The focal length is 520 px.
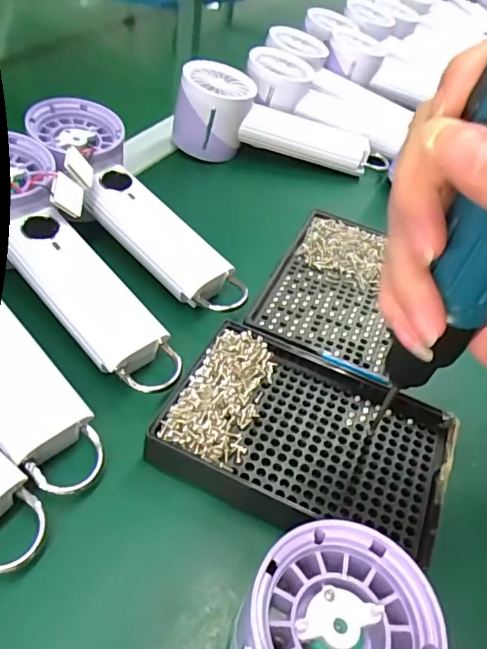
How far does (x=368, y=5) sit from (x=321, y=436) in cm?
56.5

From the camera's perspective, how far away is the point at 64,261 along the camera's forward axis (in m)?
0.29

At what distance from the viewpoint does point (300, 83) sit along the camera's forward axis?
0.46 metres

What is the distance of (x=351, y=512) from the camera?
23.6cm

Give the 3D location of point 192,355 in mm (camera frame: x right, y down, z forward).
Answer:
(-30, 19, 310)

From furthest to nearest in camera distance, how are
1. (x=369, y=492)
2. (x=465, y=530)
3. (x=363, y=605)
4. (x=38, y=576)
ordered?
(x=465, y=530), (x=369, y=492), (x=38, y=576), (x=363, y=605)

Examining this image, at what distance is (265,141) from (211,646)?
37.4cm

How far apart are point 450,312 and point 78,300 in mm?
194

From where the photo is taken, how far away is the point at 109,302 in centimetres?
29.2

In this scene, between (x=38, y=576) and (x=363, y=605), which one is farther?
(x=38, y=576)

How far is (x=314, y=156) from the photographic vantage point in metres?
0.46

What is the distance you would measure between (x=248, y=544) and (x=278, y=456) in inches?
1.65

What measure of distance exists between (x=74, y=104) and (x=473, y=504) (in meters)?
0.36

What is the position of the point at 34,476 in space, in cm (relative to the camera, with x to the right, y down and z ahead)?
(-9.2, 6.7, 22.8)

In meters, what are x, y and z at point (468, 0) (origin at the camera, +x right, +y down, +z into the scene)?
(0.346, -0.500, 0.802)

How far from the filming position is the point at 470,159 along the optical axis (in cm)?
14.2

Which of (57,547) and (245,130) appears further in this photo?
(245,130)

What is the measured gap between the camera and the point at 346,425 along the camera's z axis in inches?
10.56

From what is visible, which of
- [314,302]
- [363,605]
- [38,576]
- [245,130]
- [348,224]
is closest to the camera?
[363,605]

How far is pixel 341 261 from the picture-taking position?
0.36 m

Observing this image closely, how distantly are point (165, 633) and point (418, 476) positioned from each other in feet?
0.44

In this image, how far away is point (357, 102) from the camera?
50.1 centimetres

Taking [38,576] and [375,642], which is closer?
[375,642]
